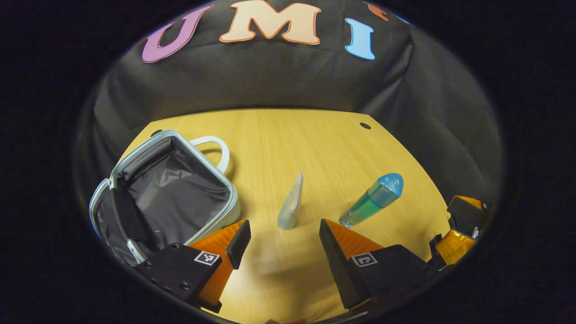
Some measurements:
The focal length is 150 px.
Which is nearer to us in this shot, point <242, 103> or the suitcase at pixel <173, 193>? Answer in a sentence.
Of point <242, 103> and the suitcase at pixel <173, 193>, nearest the camera position is the suitcase at pixel <173, 193>.
